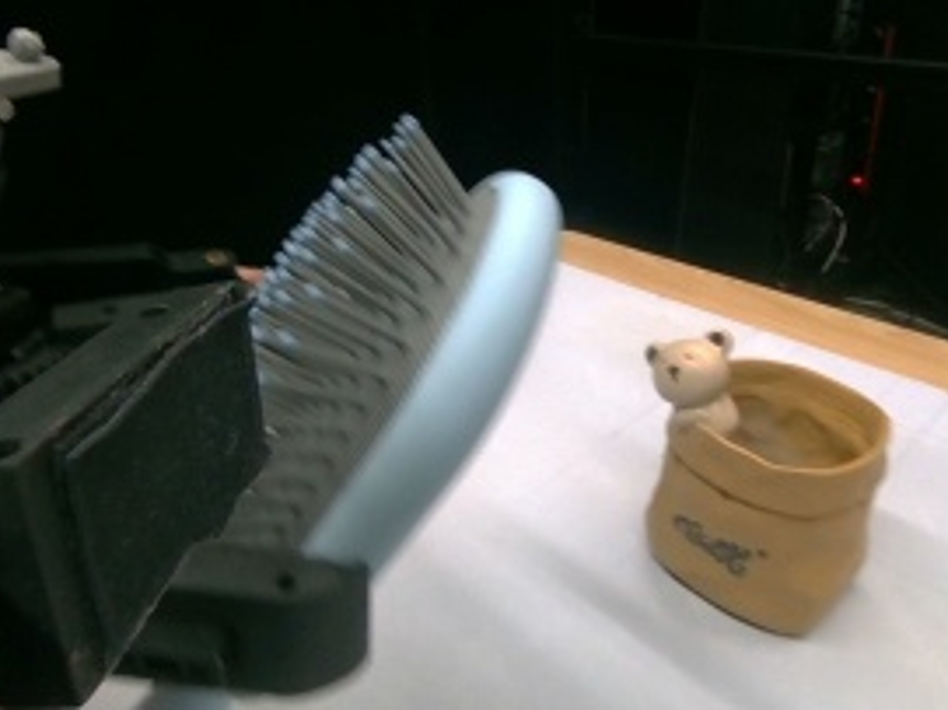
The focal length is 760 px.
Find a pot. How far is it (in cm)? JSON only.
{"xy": [767, 491], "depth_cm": 25.4}
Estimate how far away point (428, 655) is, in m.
0.28
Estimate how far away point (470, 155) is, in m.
1.56
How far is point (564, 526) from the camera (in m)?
0.33
